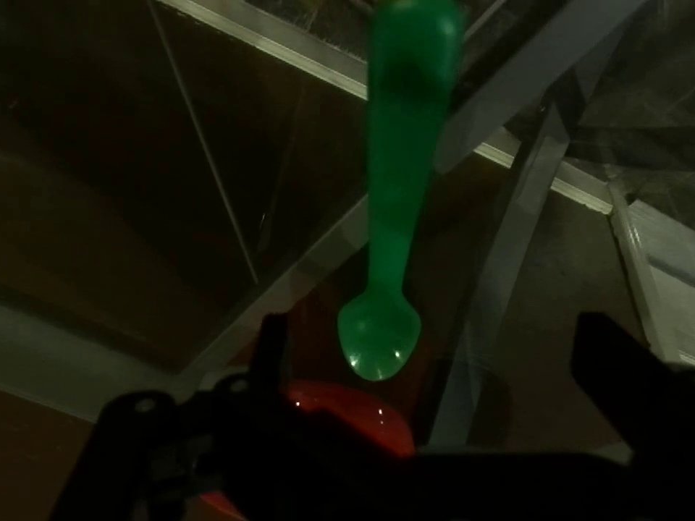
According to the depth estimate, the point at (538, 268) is 0.81 m from the camera.
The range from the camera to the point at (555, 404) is 0.67 m.
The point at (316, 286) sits 0.24 m from the camera.
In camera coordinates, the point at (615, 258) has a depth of 0.92 m.
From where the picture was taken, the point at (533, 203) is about 0.50 m away.
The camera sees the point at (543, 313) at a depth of 0.76 m.
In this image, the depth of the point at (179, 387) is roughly 0.32 m.
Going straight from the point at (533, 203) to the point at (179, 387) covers 0.36 m.
